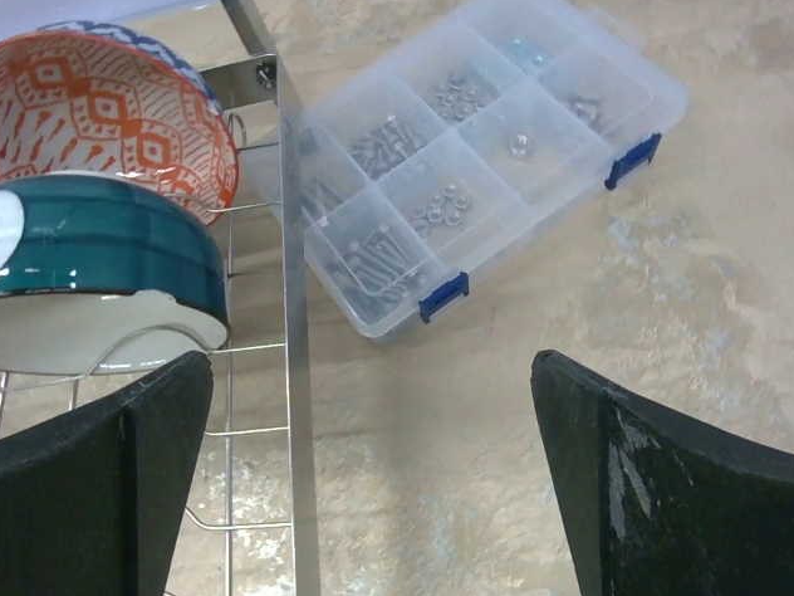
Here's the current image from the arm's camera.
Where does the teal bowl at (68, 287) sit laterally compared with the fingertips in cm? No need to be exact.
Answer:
left 10 cm
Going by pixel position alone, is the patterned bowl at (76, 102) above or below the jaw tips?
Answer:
above
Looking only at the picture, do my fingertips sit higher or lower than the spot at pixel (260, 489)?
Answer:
higher
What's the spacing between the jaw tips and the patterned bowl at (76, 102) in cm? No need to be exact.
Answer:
around 24 cm
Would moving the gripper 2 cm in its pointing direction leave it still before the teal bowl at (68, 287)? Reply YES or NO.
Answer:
YES
